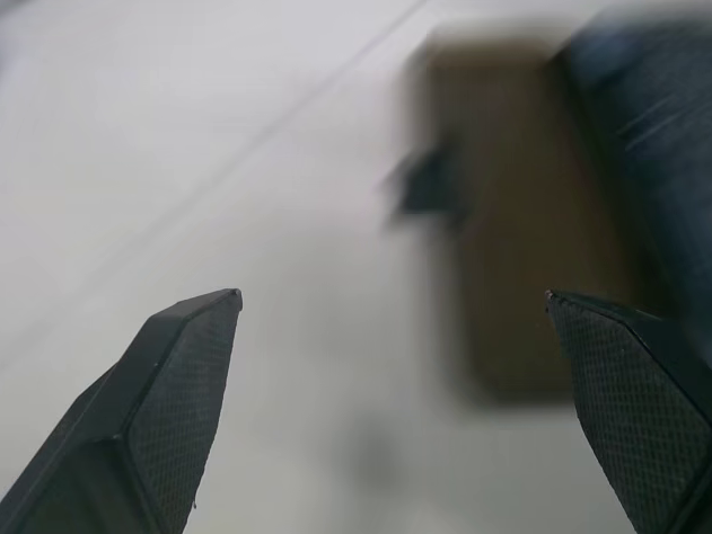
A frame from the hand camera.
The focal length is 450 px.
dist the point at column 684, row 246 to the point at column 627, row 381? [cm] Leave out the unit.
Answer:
13
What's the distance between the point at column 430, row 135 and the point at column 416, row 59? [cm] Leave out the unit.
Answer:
7
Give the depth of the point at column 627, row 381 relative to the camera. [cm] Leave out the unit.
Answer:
7
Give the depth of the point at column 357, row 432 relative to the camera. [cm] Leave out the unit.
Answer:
15
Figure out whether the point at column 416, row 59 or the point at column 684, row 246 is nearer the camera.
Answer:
point at column 684, row 246
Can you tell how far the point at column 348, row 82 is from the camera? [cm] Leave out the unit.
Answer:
26
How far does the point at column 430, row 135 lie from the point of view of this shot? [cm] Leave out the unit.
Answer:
23
